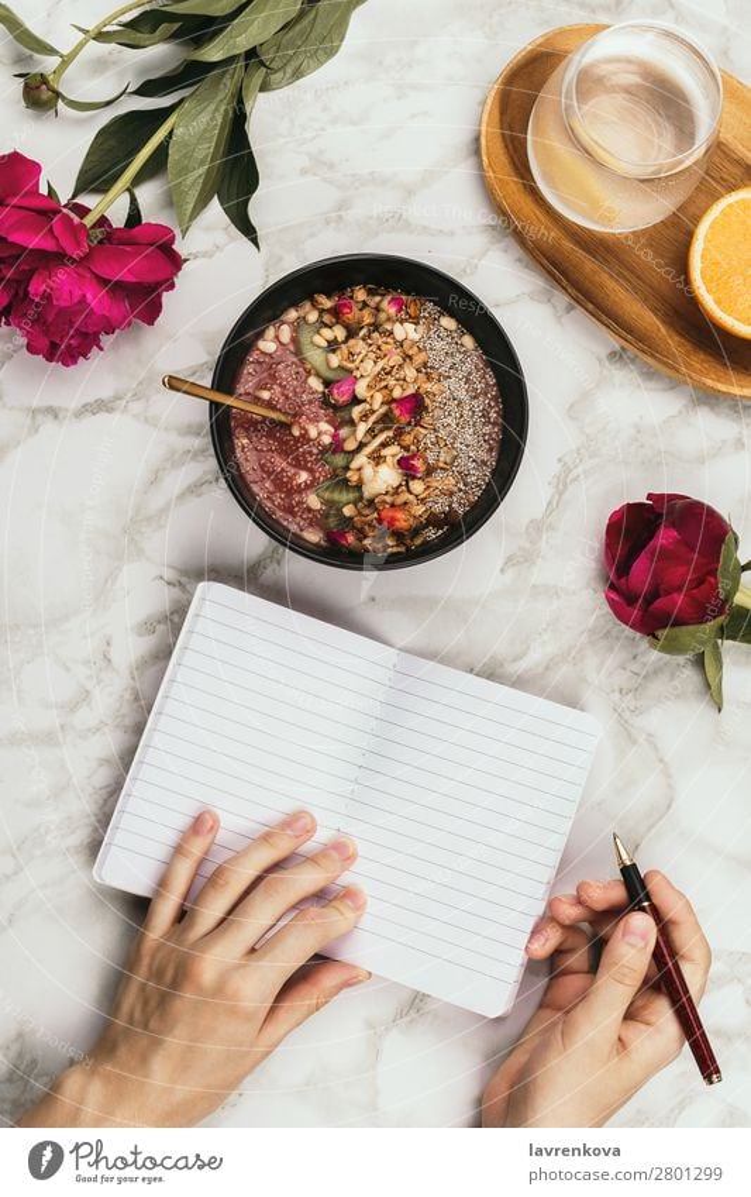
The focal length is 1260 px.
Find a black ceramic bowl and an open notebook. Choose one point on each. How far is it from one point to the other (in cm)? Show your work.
Black ceramic bowl: pixel (407, 285), depth ~ 59.3 cm
Open notebook: pixel (369, 781), depth ~ 62.2 cm
Difference in the image plane ~ 23.8 cm
Depth difference = 62.2 - 59.3 = 2.9 cm
Straight-line distance = sqrt(difference in the image plane**2 + depth difference**2) = sqrt(23.8**2 + 2.9**2) = 24.0 cm
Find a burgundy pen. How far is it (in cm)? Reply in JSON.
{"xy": [669, 970], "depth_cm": 60.6}
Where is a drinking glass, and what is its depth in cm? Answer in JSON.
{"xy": [626, 126], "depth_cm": 59.8}
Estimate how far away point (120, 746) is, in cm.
62.6
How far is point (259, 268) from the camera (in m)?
0.627
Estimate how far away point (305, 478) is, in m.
0.593
